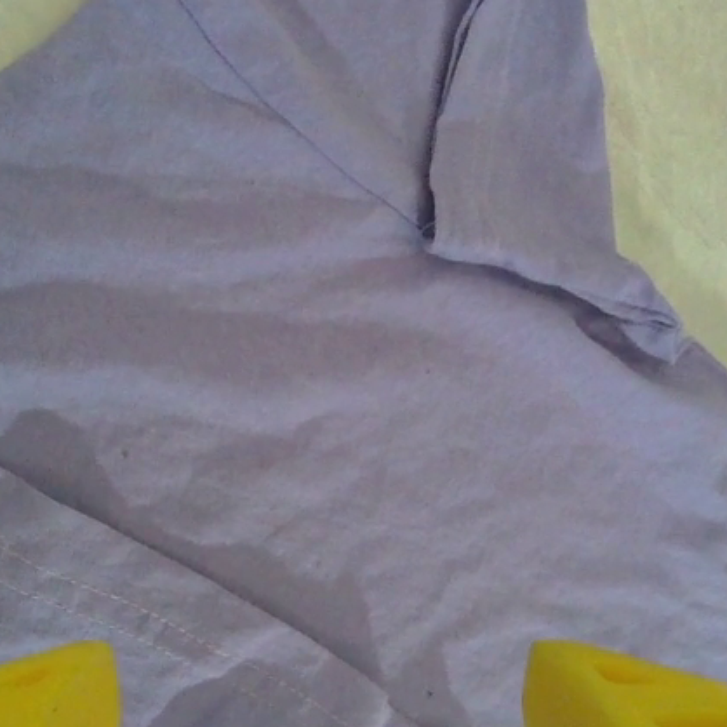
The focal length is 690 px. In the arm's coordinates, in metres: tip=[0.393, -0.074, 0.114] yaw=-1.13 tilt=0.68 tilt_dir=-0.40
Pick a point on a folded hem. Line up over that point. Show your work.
Folded hem: at (202, 626)
Going straight down, the gripper lands at: (130, 553)
Offset right in the picture ≈ 0.018 m
Offset up in the picture ≈ -0.022 m
Picture right, in the arm's axes = (cos(yaw), sin(yaw)) = (cos(-1.13), sin(-1.13)) = (0.427, -0.904)
Picture up, in the arm's axes = (-sin(yaw), cos(yaw)) = (0.904, 0.427)
Move = offset right · picture right + offset up · picture up = 0.018 · (0.427, -0.904) + (-0.022) · (0.904, 0.427) = (-0.012, -0.026) m
Target = tip + move = (0.393, -0.074) + (-0.012, -0.026) = (0.381, -0.100) m
Distance to move = √((-0.012)² + (-0.026)²) = 0.029 m
Lined up already (within 0.02 m)? 0.029 ≥ 0.02, so no
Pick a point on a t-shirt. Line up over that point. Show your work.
T-shirt: at (293, 348)
Going straight down, the gripper lands at: (130, 553)
Offset right in the picture ≈ 0.046 m
Offset up in the picture ≈ 0.052 m
Picture right, in the arm's axes = (cos(yaw), sin(yaw)) = (cos(-1.13), sin(-1.13)) = (0.427, -0.904)
Picture up, in the arm's axes = (-sin(yaw), cos(yaw)) = (0.904, 0.427)
Move = offset right · picture right + offset up · picture up = 0.046 · (0.427, -0.904) + 0.052 · (0.904, 0.427) = (0.067, -0.019) m
Target = tip + move = (0.393, -0.074) + (0.067, -0.019) = (0.460, -0.093) m
Distance to move = √(0.067² + (-0.019)²) = 0.070 m
Lined up already (within 0.02 m)? 0.070 ≥ 0.02, so no
